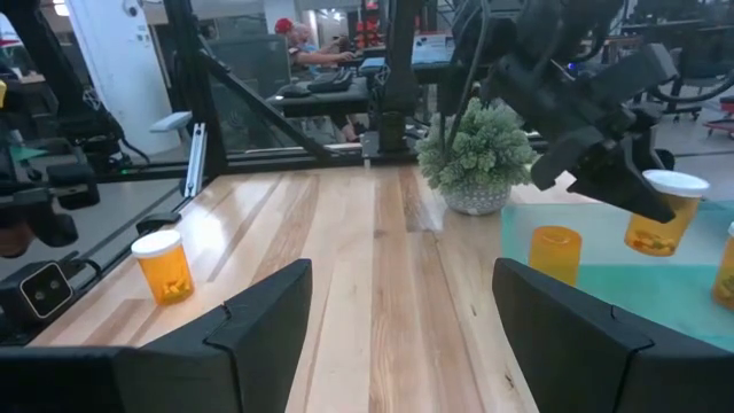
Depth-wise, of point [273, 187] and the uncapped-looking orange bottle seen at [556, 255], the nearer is the uncapped-looking orange bottle seen at [556, 255].
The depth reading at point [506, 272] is 3.9 inches.
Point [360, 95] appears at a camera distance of 45.2 inches.
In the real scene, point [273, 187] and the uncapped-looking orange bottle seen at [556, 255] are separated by 19.9 inches, point to point.
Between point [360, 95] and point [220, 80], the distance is 20.5 inches.
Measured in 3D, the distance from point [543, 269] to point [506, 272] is 9.9 inches.
